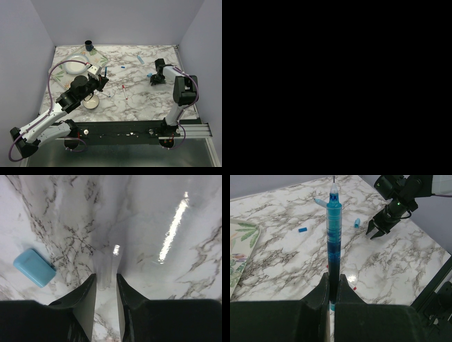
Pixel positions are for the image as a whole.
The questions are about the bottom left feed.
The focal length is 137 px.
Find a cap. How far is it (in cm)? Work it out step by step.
Pixel: (35, 267)
Edge pixels: (20, 254), (48, 282)
Apparent span = sqrt((48 - 20)^2 + (282 - 254)^2) = 40 px
Actual span ≈ 4.0 cm
Depth = focal length * actual span / apparent span = 137 * 4.0 / 40 = 13.7 cm
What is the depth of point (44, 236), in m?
0.132
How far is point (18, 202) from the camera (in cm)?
11.2
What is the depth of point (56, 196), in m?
0.104
